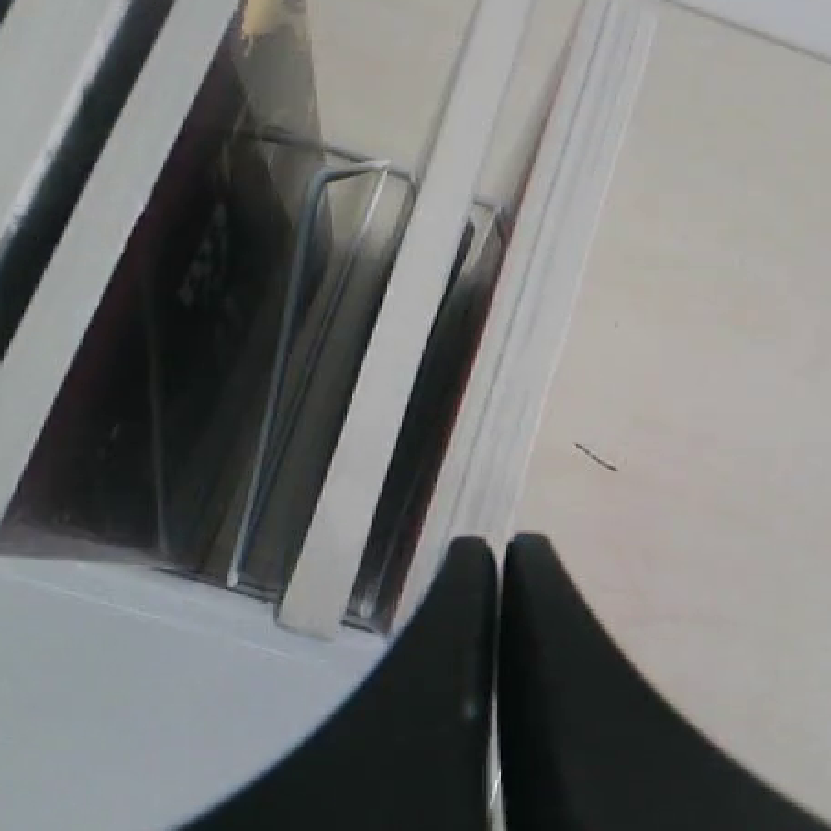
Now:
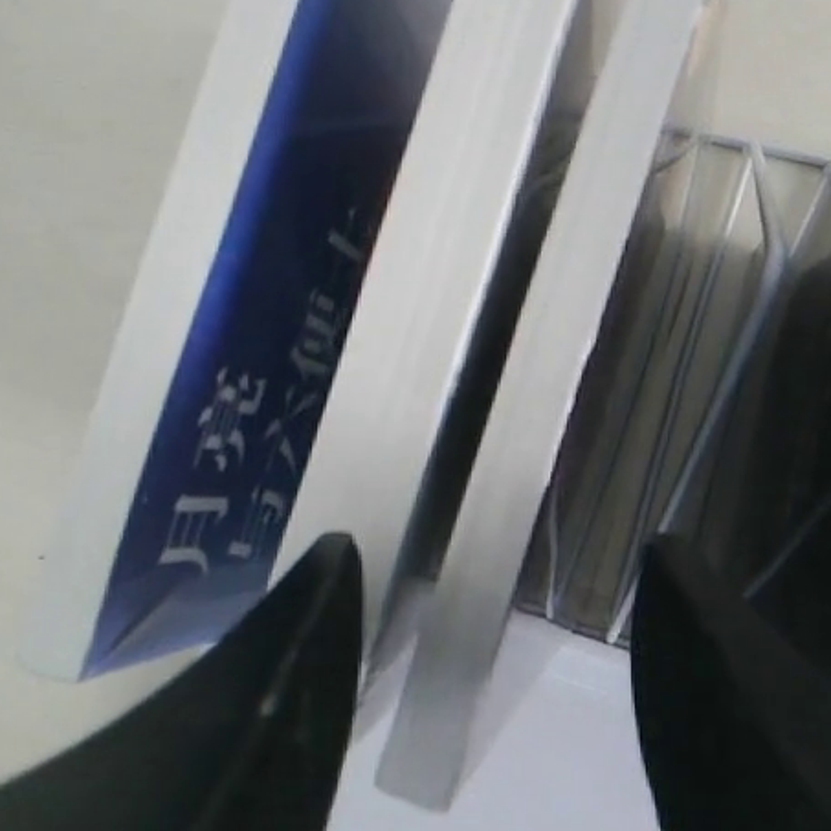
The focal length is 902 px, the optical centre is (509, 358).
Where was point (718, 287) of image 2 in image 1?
[351, 288]
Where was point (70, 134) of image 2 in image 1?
out of view
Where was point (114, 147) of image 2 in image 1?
out of view
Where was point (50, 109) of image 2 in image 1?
out of view
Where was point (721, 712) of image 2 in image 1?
on the gripper
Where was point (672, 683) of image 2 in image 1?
on the gripper
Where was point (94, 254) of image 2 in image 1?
out of view
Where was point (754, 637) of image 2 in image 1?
on the gripper
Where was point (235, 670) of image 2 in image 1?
on the gripper
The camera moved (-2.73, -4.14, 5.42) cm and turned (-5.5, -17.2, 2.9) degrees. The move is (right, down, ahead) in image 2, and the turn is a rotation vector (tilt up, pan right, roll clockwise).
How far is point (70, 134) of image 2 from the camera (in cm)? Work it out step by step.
Same point in image 1: out of view, so can't triangulate
Estimated depth: about 37.8 cm
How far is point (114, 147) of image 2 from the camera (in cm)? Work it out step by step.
Same point in image 1: out of view, so can't triangulate
Estimated depth: about 37.5 cm
